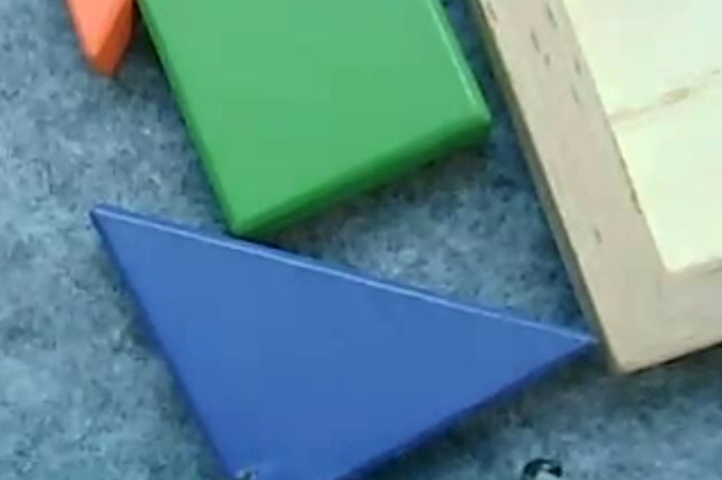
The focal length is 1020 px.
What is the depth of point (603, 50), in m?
0.129
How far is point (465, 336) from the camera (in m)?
0.122
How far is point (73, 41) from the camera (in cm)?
13.9
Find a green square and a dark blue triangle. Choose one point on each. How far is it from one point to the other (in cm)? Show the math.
Green square: pixel (315, 53), depth ≈ 12.6 cm
Dark blue triangle: pixel (329, 361), depth ≈ 12.3 cm
Gap across the image ≈ 3.8 cm
Depth gap = 12.6 − 12.3 = 0.3 cm
Distance = √(gap across the image² + depth gap²) = √(3.8² + 0.3²) = 3.8 cm
